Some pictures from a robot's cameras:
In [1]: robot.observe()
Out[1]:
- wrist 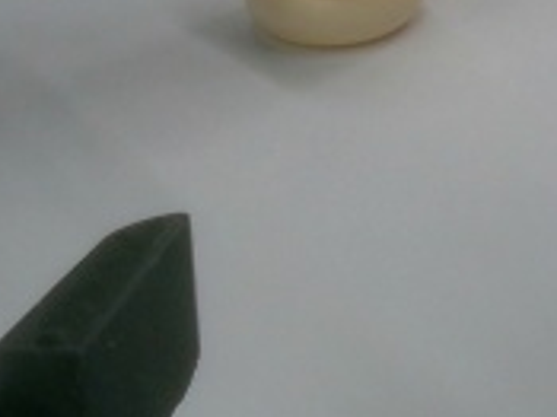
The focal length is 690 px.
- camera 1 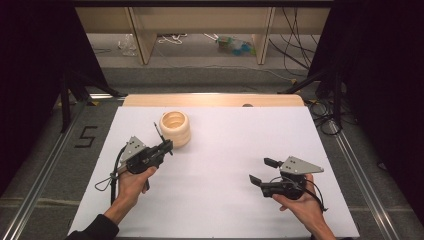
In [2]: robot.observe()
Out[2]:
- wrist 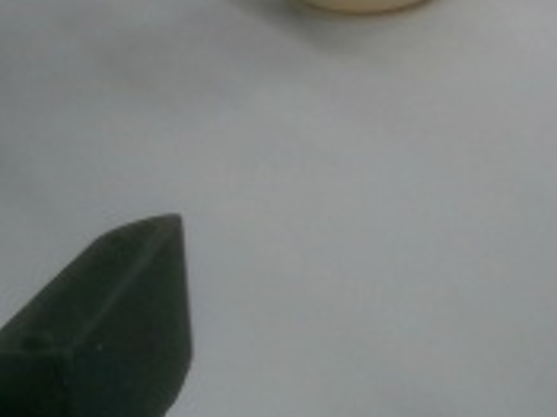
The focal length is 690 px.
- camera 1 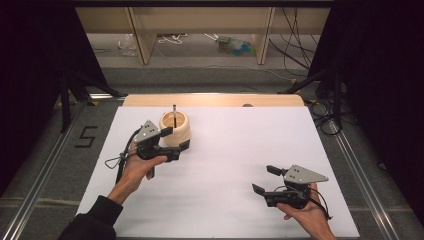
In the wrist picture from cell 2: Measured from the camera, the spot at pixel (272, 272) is 24 centimetres away.
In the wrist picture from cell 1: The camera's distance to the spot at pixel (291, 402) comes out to 21 centimetres.
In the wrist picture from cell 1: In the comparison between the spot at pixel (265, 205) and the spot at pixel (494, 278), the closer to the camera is the spot at pixel (494, 278).
